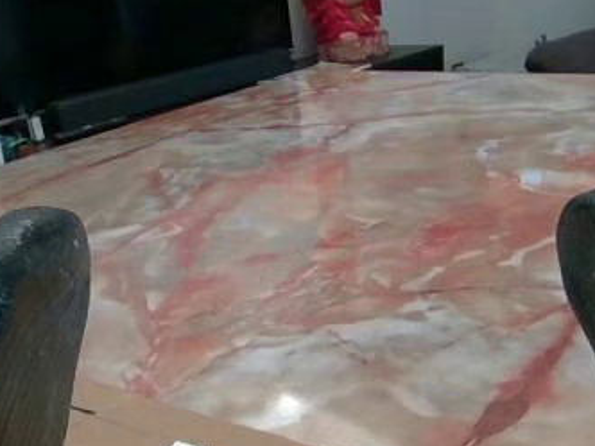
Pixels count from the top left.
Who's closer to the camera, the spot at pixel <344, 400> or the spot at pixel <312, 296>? That's the spot at pixel <344, 400>.
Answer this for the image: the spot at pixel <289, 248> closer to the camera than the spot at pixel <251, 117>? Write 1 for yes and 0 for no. 1
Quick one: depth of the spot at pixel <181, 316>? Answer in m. 0.419 m.
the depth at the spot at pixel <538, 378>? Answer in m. I'd estimate 0.322 m.
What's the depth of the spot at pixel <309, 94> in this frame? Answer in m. About 0.979 m from the camera.
